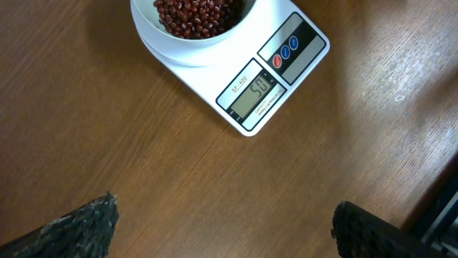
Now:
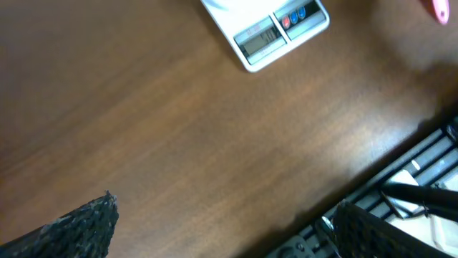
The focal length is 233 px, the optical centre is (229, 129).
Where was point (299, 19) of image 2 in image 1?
[293, 54]
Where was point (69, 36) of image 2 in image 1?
out of view
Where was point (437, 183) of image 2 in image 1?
out of view
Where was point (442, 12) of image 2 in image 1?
out of view
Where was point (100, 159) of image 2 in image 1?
out of view
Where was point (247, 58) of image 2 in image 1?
[243, 124]
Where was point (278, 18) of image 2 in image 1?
[267, 60]
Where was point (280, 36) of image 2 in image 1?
[276, 83]
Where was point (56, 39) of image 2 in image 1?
out of view
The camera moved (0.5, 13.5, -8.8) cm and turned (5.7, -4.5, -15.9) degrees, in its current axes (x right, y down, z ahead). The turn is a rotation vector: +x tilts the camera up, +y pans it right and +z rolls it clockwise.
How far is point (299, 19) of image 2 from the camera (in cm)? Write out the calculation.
In image 1: (293, 54)
Lens distortion: small
Corrected for the turn = (293, 54) rotated by (-5.7, 4.5, 15.9) degrees = (326, 100)
Parallax in y = 100 - 19 = 81 px
Pixels from centre = 100 - 129 = -29 px
Depth = (focal length * move down - pixels from centre * move ahead) / parallax = (233 * 13.5 - (-29) * (-8.8)) / 81 = (3145.5 - 255.2) / 81 = 2890.3 / 81 = 35.7 cm
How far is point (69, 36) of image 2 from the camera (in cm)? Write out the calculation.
In image 1: out of view, so can't triangulate
Depth by eye ~ 39.4 cm
